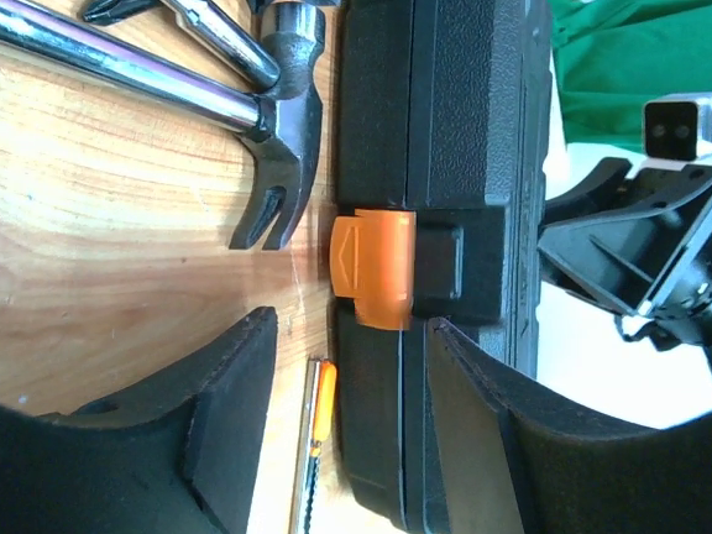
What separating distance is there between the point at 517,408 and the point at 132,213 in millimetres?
93

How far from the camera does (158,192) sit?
119 mm

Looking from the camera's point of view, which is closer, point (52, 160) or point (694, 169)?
point (52, 160)

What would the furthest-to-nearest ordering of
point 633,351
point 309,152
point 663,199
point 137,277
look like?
1. point 633,351
2. point 663,199
3. point 309,152
4. point 137,277

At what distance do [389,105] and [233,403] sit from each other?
0.386ft

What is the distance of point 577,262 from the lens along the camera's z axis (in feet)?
0.914

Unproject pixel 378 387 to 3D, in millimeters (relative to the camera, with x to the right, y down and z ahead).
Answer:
(9, 47, 188)

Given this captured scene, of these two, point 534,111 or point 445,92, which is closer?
point 445,92

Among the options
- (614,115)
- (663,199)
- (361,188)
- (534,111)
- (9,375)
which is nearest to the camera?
(9,375)

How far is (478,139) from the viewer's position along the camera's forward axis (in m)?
0.159

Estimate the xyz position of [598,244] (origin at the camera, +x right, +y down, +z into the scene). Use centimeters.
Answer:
(14.0, -1.3, 27.7)

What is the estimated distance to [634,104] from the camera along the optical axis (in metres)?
0.483

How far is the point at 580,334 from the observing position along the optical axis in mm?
719

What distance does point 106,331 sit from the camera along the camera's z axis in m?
0.109

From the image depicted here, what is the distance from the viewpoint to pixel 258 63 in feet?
0.435

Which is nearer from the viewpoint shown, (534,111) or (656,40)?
(534,111)

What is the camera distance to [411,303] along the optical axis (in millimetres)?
174

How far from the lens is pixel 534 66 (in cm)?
21.2

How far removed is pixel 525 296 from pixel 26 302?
0.189 metres

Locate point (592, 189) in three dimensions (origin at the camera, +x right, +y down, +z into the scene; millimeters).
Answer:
(161, -52, 326)

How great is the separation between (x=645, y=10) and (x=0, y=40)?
0.645m

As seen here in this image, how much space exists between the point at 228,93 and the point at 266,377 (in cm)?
7.4

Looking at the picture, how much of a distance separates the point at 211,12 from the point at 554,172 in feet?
1.698
